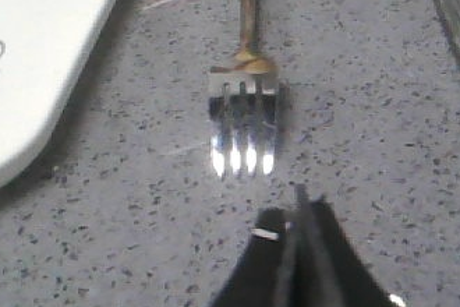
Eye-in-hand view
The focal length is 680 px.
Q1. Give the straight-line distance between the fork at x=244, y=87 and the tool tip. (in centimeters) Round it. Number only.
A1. 12

